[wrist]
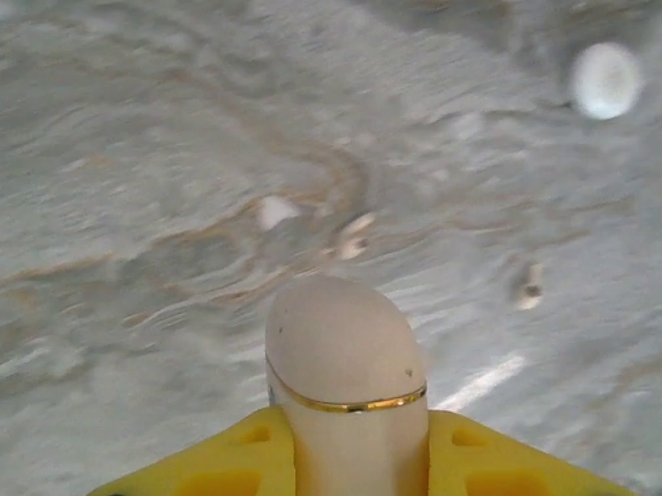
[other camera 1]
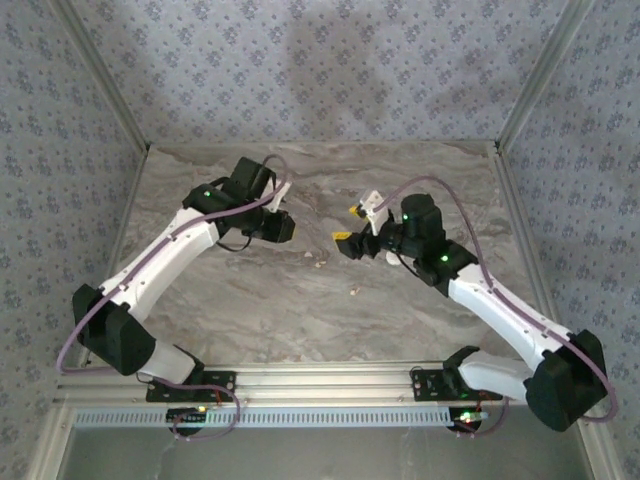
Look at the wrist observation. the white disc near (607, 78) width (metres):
0.050
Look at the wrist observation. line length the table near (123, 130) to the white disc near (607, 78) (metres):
0.296
